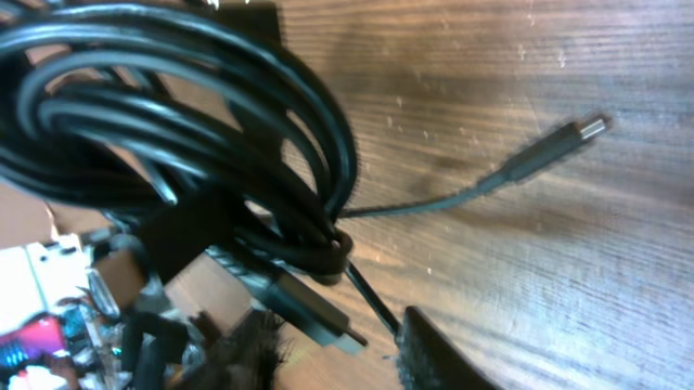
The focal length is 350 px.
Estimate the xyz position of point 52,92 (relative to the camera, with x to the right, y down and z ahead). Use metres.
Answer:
(-0.067, -0.023, 0.080)

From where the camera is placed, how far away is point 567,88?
110 mm

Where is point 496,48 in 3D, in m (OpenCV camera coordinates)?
(0.053, -0.051, 0.123)

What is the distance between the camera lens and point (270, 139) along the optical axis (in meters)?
0.083

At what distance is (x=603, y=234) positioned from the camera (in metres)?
0.113

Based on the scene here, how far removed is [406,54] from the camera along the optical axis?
0.149 meters

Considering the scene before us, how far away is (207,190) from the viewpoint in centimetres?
7.7

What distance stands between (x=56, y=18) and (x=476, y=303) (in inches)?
6.47

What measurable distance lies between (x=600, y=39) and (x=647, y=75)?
0.053 feet

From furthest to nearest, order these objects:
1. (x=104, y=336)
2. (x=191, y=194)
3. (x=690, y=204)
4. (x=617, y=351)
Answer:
(x=104, y=336), (x=617, y=351), (x=690, y=204), (x=191, y=194)

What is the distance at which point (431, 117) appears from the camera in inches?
5.81

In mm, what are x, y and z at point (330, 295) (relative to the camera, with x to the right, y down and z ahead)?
(-9, 68, 234)

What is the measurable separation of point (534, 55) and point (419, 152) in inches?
2.26

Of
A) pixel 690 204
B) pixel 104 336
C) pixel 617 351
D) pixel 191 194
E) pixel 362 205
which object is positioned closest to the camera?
pixel 191 194

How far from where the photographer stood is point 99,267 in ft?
0.178

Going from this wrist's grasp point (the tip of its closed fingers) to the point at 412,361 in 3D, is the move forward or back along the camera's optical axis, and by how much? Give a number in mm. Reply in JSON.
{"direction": "back", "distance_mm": 18}

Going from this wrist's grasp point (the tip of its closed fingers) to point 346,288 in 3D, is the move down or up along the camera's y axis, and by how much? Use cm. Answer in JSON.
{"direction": "down", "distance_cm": 2.5}

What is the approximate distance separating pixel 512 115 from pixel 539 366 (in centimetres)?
9.9

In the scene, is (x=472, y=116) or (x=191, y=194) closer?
(x=191, y=194)

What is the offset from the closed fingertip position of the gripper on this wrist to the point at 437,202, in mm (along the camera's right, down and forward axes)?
(41, -31, 60)

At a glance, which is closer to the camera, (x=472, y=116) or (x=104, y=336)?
(x=472, y=116)

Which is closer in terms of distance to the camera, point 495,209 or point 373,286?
point 495,209

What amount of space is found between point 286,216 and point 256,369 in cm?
3.4

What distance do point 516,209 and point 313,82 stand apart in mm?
95

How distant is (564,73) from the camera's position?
0.360 ft

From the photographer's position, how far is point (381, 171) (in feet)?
0.574

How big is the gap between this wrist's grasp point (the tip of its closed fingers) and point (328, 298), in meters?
0.146
